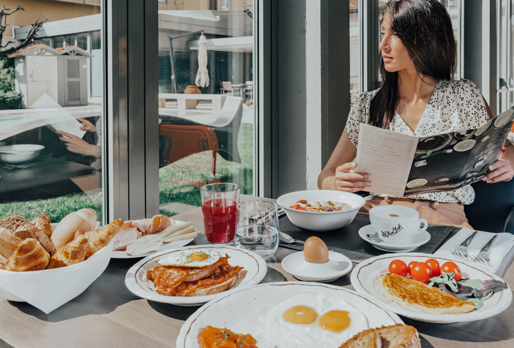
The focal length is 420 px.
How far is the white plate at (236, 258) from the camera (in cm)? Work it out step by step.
Endpoints: (124, 282), (266, 269)
True size ~ 28.7 cm
Apparent size = sqrt((266 - 124)**2 + (282 - 269)**2) = 143 px
Distance from the camera = focal length * true size / apparent size = 420 * 28.7 / 143 = 84.3 cm
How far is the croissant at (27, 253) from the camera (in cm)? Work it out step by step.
Endpoints: (8, 258), (50, 258)
True size ~ 7.1 cm
Apparent size = 50 - 8 = 42 px
Distance from the camera = focal length * true size / apparent size = 420 * 7.1 / 42 = 71.0 cm
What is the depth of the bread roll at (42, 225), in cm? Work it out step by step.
Endpoints: (31, 220), (51, 236)
True size ~ 5.2 cm
Apparent size = sqrt((51 - 31)**2 + (236 - 220)**2) = 26 px
Distance from the camera = focal length * true size / apparent size = 420 * 5.2 / 26 = 84.0 cm
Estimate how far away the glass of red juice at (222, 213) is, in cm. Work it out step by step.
Endpoints: (219, 182), (219, 243)
True size ~ 15.6 cm
Apparent size = 243 - 182 = 61 px
Distance from the camera = focal length * true size / apparent size = 420 * 15.6 / 61 = 107.4 cm
